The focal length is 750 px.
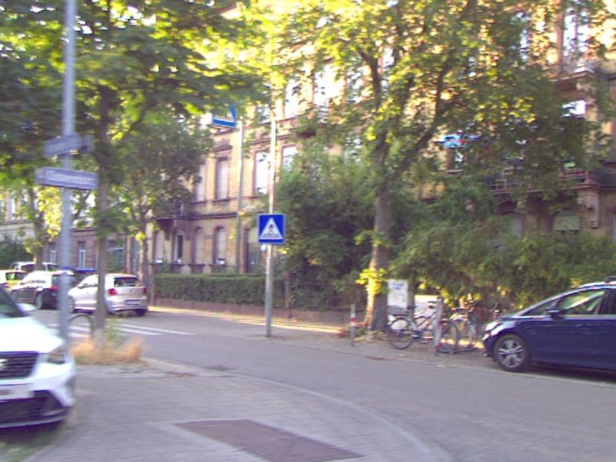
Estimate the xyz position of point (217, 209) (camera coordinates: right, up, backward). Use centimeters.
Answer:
(-496, 110, -4086)

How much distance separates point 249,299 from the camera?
27.7 metres

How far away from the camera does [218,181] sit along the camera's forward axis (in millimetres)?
41374

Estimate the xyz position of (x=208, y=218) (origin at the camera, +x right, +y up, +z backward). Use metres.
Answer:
(-5.57, 0.63, -41.47)

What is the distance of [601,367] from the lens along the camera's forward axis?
1438cm

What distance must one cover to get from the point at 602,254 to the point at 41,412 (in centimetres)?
1578

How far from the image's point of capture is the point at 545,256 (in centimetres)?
1932

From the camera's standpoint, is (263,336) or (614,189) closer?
(263,336)

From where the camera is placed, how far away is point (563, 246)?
764 inches

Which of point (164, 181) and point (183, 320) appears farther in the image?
point (164, 181)

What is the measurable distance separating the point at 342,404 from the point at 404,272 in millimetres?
13325

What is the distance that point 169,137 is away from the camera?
1015 inches

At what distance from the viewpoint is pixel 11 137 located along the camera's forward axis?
9690 mm

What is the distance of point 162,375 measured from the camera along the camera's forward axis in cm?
1055

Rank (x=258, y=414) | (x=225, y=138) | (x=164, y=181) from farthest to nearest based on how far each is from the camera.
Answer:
(x=225, y=138) > (x=164, y=181) > (x=258, y=414)

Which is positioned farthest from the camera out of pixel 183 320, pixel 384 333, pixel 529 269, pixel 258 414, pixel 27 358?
pixel 183 320

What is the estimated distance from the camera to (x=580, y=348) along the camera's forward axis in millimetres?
13268

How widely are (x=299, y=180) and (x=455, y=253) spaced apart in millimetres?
6215

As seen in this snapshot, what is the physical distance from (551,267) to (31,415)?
15833 mm

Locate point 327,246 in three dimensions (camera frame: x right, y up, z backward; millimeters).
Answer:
(562, -496, -24787)

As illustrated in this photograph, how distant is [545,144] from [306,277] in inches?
386

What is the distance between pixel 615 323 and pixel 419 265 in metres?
9.63

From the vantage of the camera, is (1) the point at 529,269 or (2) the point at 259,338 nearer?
(2) the point at 259,338
